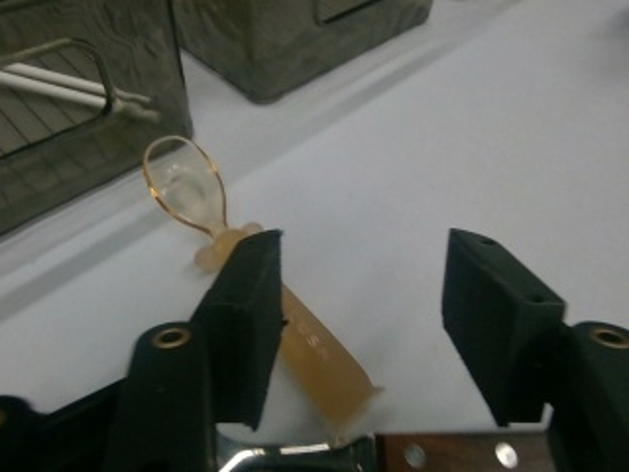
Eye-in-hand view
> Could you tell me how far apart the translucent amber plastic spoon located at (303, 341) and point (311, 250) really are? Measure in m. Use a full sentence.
The translucent amber plastic spoon located at (303, 341) and point (311, 250) are 0.048 meters apart.
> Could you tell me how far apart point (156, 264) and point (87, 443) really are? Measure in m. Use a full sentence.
Point (156, 264) and point (87, 443) are 0.105 meters apart.
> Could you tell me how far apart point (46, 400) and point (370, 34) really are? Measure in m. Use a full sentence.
Point (46, 400) and point (370, 34) are 0.230 meters apart.
